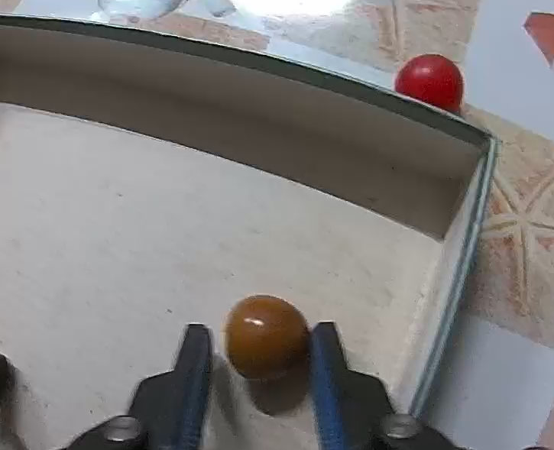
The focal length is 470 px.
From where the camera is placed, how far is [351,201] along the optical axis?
0.452 feet

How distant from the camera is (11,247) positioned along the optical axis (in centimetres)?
15.1

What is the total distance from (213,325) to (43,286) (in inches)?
2.46

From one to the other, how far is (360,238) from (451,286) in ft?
0.13

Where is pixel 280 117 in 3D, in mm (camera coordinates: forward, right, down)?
(140, 1, -33)

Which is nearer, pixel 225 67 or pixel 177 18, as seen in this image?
pixel 225 67

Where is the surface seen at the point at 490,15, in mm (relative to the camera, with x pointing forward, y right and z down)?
(146, 78, -75)

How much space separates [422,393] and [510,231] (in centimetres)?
6.3

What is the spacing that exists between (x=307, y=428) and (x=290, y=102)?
93 mm

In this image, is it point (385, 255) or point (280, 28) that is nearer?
point (385, 255)

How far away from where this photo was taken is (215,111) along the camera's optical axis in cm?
15.0

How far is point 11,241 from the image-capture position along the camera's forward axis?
151 mm

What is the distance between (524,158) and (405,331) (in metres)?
0.07

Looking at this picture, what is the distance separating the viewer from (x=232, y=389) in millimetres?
130

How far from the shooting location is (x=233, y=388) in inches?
5.12

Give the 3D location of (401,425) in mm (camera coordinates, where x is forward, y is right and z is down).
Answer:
(76, 22, 35)

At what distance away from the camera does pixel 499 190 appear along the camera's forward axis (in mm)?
134

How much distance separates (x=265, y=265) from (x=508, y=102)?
9.6cm

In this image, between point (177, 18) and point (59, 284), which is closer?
point (59, 284)

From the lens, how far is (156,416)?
0.264 ft

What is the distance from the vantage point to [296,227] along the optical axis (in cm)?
13.8
